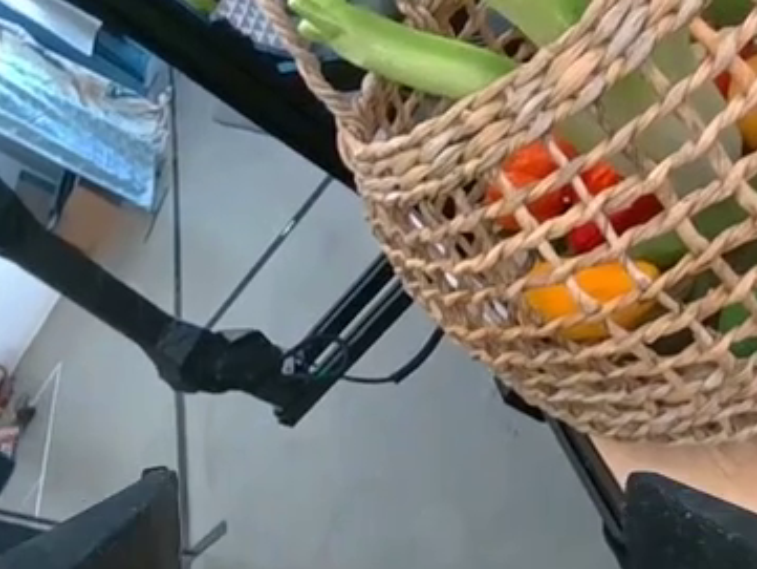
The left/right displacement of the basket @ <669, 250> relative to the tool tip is 12.8 centimeters to the right.
